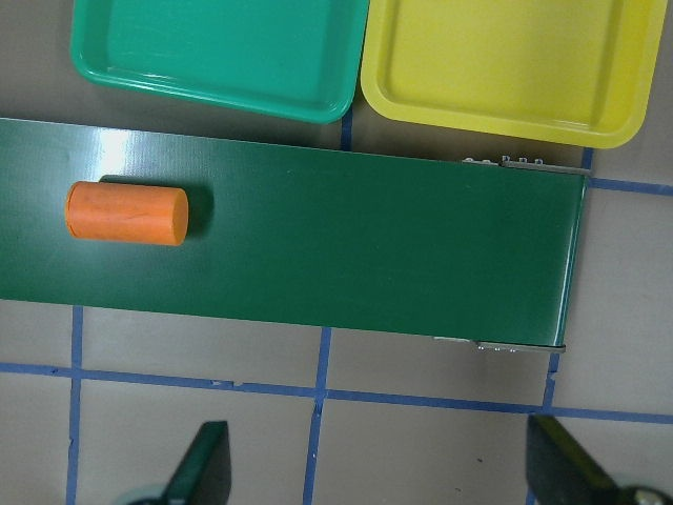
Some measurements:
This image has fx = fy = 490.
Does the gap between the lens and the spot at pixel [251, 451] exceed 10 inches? yes
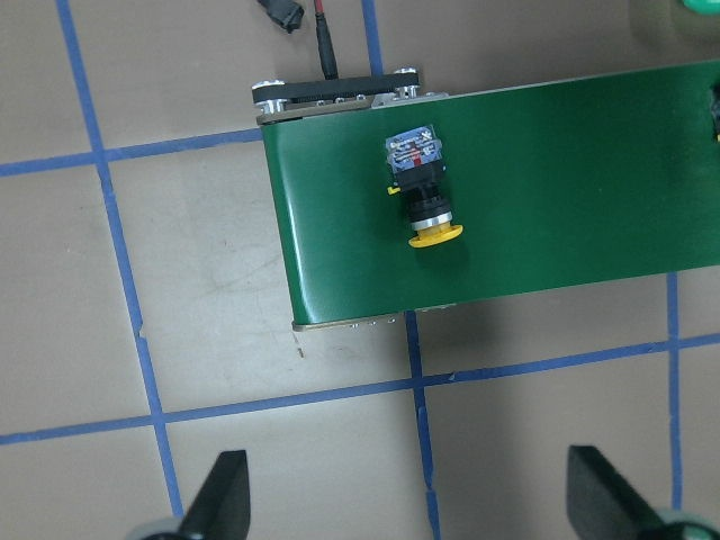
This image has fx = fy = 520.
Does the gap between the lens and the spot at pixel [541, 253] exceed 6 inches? yes
